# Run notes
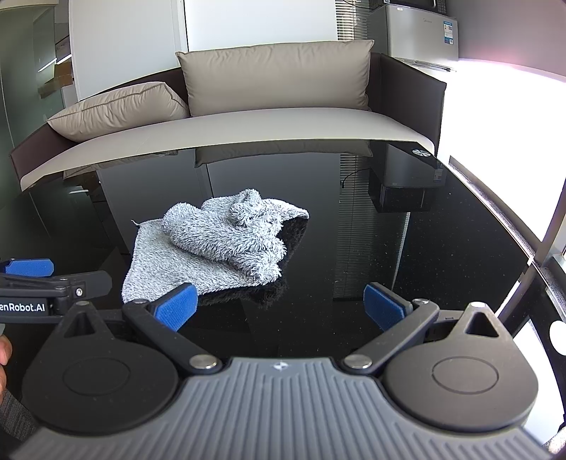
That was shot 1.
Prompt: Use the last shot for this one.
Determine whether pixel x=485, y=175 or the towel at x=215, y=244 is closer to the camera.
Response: towel at x=215, y=244

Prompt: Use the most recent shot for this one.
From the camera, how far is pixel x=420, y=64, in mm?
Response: 1087

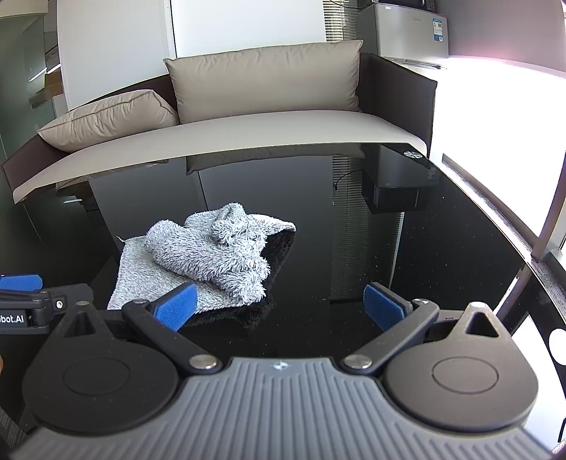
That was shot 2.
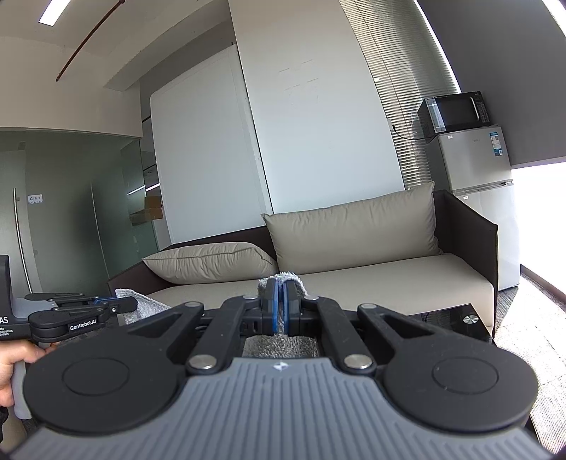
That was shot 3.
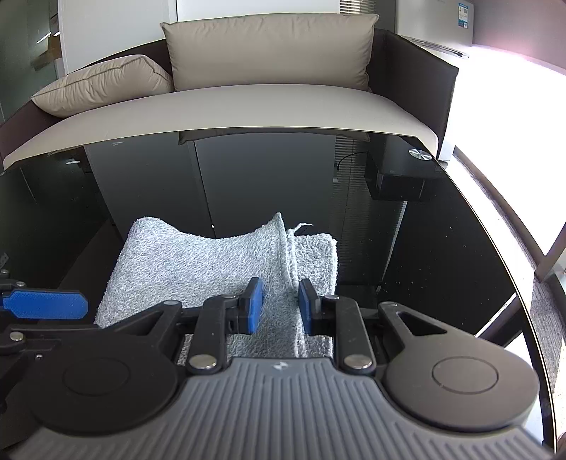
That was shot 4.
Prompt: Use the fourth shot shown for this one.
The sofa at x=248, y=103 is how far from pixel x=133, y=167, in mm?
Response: 473

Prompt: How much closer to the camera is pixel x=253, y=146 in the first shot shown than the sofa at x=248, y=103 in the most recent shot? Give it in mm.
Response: 178

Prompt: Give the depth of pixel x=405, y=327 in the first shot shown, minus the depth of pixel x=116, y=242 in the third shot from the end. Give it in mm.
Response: -227

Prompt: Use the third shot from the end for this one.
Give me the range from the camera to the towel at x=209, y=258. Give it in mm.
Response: 203

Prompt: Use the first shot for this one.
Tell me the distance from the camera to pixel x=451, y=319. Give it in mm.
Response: 78

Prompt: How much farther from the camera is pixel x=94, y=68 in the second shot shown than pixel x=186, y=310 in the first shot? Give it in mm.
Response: 1132

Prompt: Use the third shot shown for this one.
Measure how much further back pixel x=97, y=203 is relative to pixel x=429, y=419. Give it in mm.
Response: 2974

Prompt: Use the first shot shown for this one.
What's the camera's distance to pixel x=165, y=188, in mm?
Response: 403

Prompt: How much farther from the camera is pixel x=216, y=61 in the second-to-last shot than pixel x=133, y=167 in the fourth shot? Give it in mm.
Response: 1534

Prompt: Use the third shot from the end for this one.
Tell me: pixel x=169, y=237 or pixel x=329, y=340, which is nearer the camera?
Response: pixel x=329, y=340

